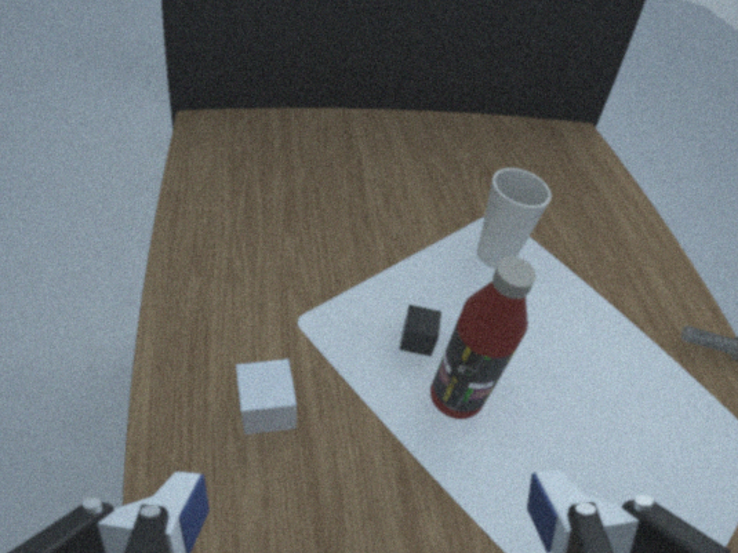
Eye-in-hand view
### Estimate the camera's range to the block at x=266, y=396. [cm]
About 43.9 centimetres from the camera.

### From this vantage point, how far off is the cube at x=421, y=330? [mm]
521 millimetres.

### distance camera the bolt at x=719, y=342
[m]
Roughly 0.572 metres from the viewpoint.

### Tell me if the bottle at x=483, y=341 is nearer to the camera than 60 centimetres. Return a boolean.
true

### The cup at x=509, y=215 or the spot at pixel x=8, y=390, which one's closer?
That's the cup at x=509, y=215.

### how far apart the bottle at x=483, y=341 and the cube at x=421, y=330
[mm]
approx 118 millimetres

